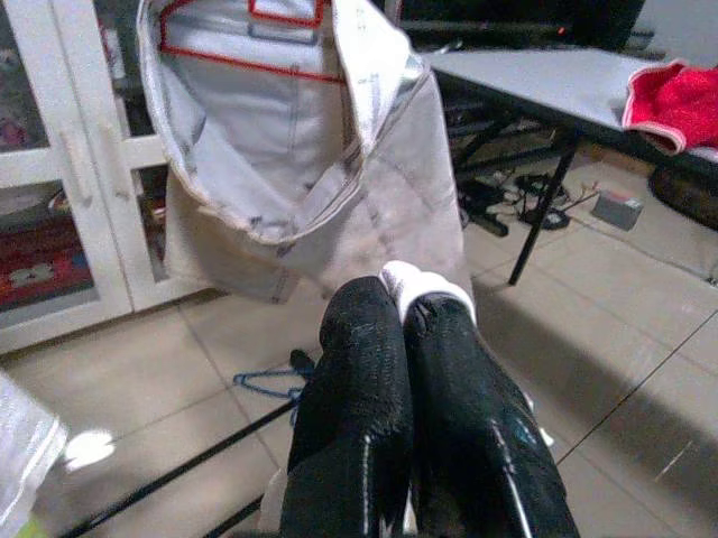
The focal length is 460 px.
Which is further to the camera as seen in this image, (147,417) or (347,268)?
(147,417)

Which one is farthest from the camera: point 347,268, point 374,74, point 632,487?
point 632,487

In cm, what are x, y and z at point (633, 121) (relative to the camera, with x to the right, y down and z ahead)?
(33.4, -18.3, 54.8)

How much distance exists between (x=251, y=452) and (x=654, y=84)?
0.89 metres

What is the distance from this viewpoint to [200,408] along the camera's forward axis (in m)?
0.94

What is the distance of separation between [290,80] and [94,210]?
625 millimetres

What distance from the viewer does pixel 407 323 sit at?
0.259 ft

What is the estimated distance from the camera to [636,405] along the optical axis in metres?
1.04

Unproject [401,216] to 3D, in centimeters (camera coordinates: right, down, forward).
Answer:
(5.2, -6.8, 57.4)

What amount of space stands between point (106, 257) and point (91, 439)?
0.37 m

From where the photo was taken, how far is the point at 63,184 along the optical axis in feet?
2.82

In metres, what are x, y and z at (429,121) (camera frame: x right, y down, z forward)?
(0.078, -0.168, 0.508)

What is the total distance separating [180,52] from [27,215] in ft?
2.06

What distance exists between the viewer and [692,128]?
50.3 cm

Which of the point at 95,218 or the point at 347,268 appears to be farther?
the point at 95,218

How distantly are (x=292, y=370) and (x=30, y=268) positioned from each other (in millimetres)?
598

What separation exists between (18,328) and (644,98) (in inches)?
47.45

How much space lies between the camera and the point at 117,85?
0.88 metres

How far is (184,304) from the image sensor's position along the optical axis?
1.18 m

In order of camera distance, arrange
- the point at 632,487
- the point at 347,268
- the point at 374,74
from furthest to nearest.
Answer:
the point at 632,487 → the point at 347,268 → the point at 374,74

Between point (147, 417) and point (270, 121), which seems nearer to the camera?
point (270, 121)

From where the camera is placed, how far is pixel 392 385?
0.202 feet

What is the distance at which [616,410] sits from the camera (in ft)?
3.36
